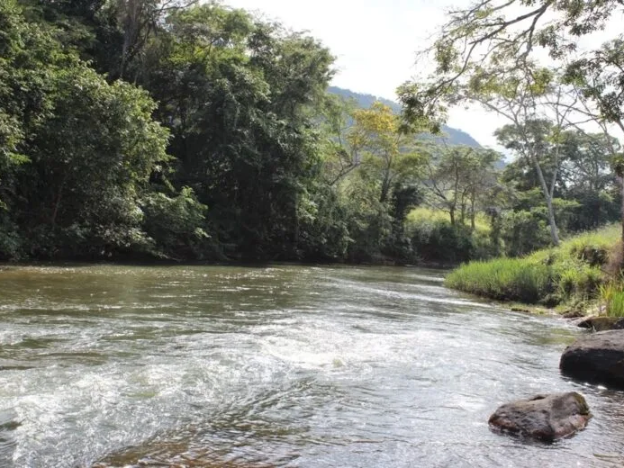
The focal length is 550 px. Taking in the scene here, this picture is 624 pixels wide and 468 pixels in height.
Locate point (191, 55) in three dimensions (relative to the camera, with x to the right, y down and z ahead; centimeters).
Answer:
(-658, -975, 2967)

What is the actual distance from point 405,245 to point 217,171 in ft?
60.9

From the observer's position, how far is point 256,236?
3117cm

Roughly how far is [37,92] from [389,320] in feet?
47.2

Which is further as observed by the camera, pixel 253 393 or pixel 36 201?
pixel 36 201

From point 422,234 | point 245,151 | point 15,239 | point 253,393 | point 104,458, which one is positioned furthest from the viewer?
point 422,234

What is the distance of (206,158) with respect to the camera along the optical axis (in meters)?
28.6

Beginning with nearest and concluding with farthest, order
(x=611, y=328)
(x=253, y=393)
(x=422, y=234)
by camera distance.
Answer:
(x=253, y=393) < (x=611, y=328) < (x=422, y=234)

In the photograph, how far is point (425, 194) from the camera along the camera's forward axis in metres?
44.5

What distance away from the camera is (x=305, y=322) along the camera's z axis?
10368mm

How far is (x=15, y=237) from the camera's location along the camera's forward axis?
18079 millimetres

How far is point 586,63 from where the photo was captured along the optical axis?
1062 centimetres

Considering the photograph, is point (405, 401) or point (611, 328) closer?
point (405, 401)

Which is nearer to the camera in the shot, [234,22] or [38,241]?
[38,241]

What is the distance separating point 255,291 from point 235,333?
6604 millimetres

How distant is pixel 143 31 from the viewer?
28317 millimetres

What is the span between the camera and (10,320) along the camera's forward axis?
325 inches

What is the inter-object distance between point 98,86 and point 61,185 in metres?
3.91

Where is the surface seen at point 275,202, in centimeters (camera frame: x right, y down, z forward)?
(-209, -176, 3088)

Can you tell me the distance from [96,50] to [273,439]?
27177 millimetres

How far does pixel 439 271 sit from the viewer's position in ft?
122

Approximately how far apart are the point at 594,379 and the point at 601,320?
14.9ft

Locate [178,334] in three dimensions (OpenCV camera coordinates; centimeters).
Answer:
(-203, 153, 827)
